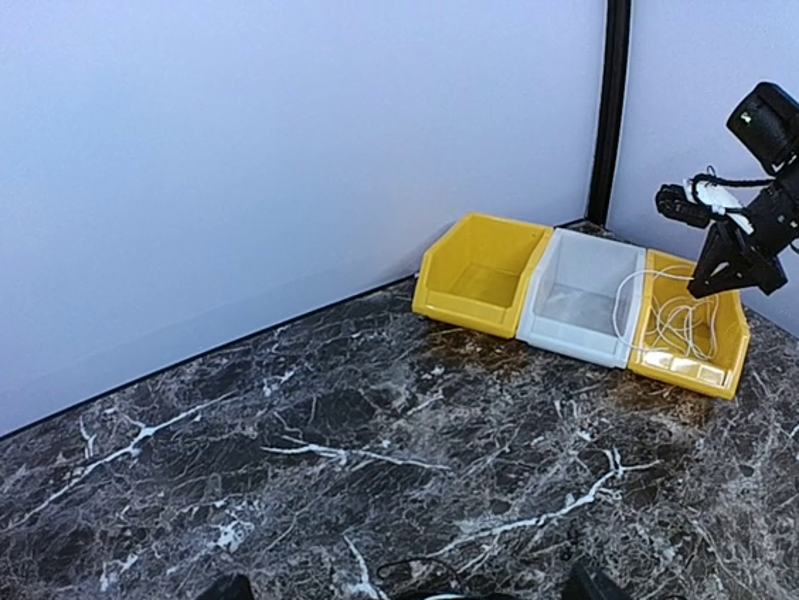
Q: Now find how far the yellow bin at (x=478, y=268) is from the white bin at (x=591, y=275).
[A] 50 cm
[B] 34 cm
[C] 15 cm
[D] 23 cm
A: C
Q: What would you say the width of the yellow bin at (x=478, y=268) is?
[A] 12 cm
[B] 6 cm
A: A
